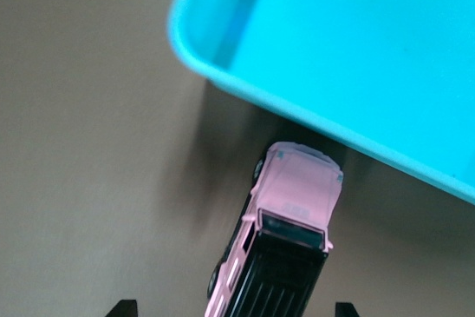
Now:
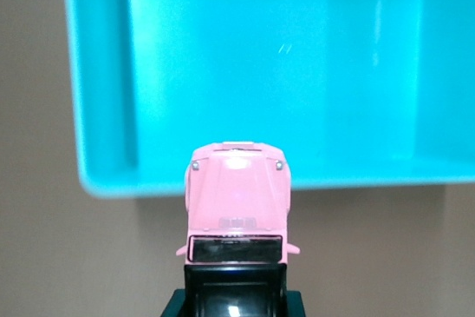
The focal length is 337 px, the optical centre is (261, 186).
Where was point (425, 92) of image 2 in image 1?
out of view
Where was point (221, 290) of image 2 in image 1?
moved
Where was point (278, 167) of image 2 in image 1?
moved
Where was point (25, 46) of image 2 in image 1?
out of view
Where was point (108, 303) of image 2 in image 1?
[98, 250]
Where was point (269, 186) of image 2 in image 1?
moved
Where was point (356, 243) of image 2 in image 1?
[441, 312]
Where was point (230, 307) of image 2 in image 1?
moved
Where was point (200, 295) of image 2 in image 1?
moved
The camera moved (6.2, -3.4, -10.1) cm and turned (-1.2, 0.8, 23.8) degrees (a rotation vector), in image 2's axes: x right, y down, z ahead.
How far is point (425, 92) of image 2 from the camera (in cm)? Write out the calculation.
In image 1: out of view, so can't triangulate
Depth by eye ≈ 35.7 cm
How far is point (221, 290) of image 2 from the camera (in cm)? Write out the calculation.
In image 1: it moved, so can't triangulate
Depth by eye ≈ 14.7 cm
